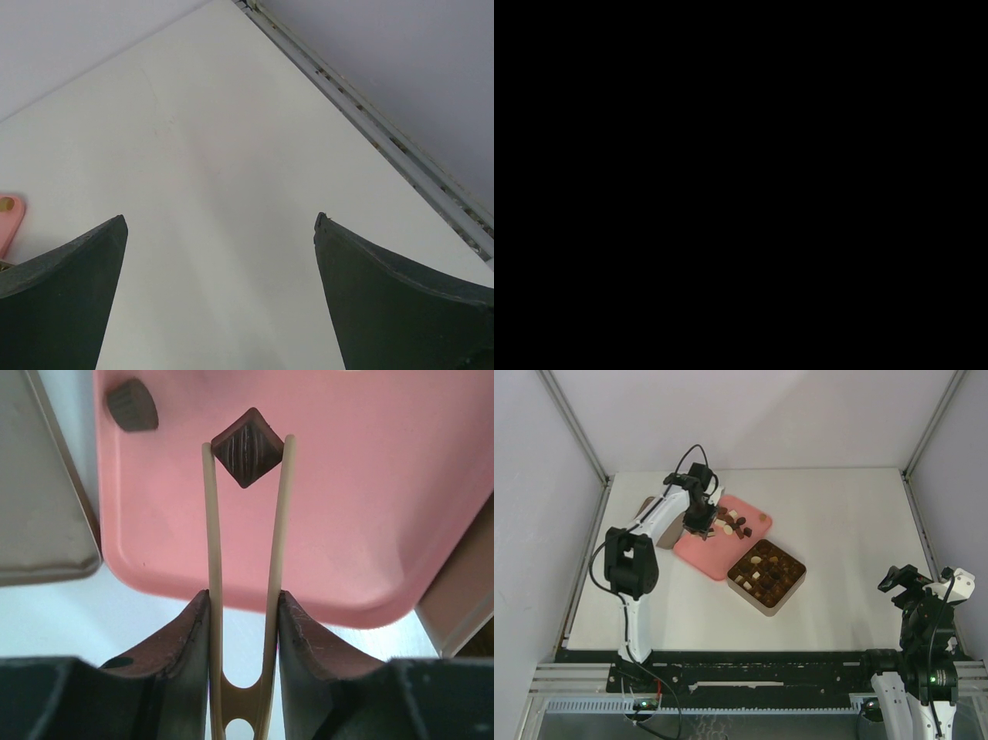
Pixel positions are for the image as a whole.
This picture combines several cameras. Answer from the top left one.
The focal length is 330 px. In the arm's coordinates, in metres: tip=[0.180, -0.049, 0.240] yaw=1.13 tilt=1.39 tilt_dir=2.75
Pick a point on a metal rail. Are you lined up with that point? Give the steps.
Metal rail: pixel (394, 146)
Spot straight below the gripper: (284, 303)
Gap right in the image ≈ 0.158 m
Gap up in the image ≈ 0.196 m
Image right, in the arm's axes = (cos(yaw), sin(yaw)) = (cos(1.13), sin(1.13)) = (0.427, 0.904)
Image up, in the arm's axes = (-sin(yaw), cos(yaw)) = (-0.904, 0.427)
Move = gap right * image right + gap up * image up = 0.158 * (0.427, 0.904) + 0.196 * (-0.904, 0.427) = (-0.110, 0.227) m
Goal = tip + move = (0.180, -0.049) + (-0.110, 0.227) = (0.070, 0.178) m
Length of the move = sqrt((-0.110)^2 + 0.227^2) = 0.252 m
Lined up (within 0.02 m)? 0.252 >= 0.02, so no
